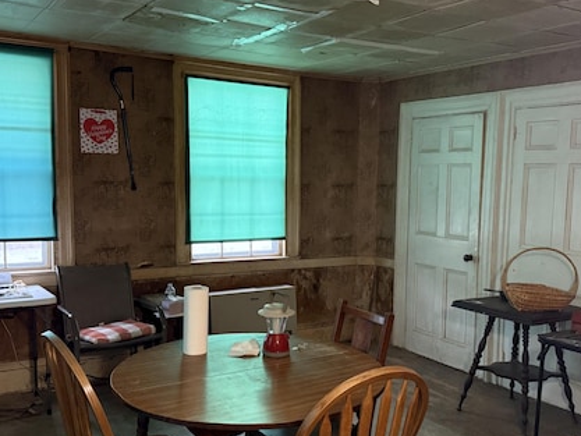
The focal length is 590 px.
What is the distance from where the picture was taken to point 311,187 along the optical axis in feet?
17.4

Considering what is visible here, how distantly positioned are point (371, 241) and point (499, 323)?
1.55 meters

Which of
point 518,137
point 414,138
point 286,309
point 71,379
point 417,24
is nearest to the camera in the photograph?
point 71,379

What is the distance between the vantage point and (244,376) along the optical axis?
225cm

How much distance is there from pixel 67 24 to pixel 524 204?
326cm

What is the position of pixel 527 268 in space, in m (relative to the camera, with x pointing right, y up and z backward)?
(1.70, -0.36, -4.17)

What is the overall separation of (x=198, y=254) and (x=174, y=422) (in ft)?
10.0

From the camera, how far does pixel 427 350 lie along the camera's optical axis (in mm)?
5060

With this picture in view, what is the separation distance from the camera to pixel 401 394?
1718 millimetres

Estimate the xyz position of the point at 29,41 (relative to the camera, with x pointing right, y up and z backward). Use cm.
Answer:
(-173, 118, -404)

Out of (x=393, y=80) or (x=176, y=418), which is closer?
(x=176, y=418)

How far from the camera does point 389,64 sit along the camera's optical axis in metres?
4.71

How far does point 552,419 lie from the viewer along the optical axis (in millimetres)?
3774

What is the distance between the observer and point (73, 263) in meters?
4.28

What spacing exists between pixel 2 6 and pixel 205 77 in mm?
1689

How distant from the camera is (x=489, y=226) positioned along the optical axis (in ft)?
14.6

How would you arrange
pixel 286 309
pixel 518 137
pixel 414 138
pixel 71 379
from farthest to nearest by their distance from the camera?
pixel 414 138 → pixel 518 137 → pixel 286 309 → pixel 71 379

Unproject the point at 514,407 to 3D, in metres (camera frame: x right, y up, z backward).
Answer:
(1.54, -1.30, -3.98)

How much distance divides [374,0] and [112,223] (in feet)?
8.22

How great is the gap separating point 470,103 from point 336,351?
9.00 feet

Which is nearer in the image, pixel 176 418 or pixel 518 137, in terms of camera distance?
pixel 176 418

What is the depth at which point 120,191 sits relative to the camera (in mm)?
4430

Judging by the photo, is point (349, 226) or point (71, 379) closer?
point (71, 379)
